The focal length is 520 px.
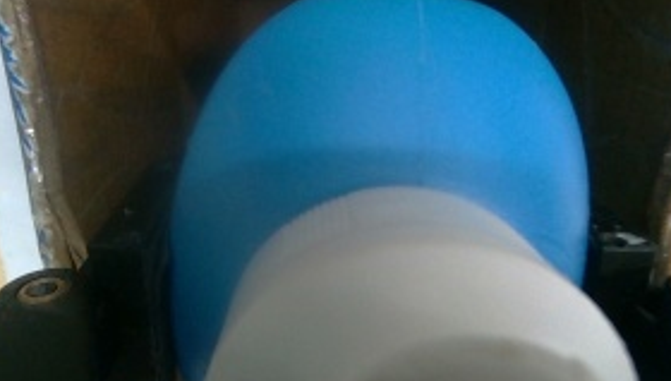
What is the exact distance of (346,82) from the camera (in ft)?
0.239

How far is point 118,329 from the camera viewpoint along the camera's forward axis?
7.5cm

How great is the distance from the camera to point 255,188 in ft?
0.241

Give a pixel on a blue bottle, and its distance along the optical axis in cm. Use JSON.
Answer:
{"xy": [382, 142], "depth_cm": 7.2}

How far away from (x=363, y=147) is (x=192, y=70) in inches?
3.71

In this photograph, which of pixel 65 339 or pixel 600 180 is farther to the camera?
pixel 600 180

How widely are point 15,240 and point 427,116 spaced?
273mm

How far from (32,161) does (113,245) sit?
0.021 metres

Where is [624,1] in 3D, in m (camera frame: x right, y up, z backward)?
(0.050, 0.033, -0.092)

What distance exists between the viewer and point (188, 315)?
79 millimetres

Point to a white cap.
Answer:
[418,334]

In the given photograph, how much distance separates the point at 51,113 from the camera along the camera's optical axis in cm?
7.7

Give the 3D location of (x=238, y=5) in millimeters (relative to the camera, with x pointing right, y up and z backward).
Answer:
(-42, 80, -217)

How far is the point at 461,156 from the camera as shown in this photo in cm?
7.3

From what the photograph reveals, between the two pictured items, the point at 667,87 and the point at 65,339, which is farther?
the point at 667,87

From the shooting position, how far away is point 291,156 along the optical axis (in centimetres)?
7.2

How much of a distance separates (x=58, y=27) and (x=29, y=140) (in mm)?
19

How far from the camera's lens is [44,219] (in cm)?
8.1
